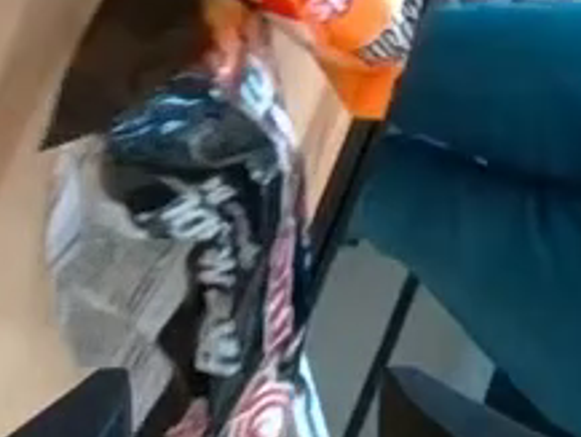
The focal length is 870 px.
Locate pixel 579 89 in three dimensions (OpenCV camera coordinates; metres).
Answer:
(0.219, -0.098, 0.707)

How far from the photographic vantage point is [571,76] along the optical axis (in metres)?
0.715

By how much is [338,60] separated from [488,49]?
21.29 inches

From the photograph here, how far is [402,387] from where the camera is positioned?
100 millimetres

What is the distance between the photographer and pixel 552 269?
712mm

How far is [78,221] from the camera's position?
0.229 m

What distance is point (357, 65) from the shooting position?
0.263 m

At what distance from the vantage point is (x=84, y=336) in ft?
0.801

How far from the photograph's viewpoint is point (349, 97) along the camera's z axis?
0.897 feet

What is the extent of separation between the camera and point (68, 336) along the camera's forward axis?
246 mm

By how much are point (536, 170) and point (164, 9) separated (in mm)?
556

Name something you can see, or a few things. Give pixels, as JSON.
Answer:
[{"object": "dark packet", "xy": [207, 277]}]

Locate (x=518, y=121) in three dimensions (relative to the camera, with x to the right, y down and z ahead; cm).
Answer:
(18.1, -7.7, 74.0)
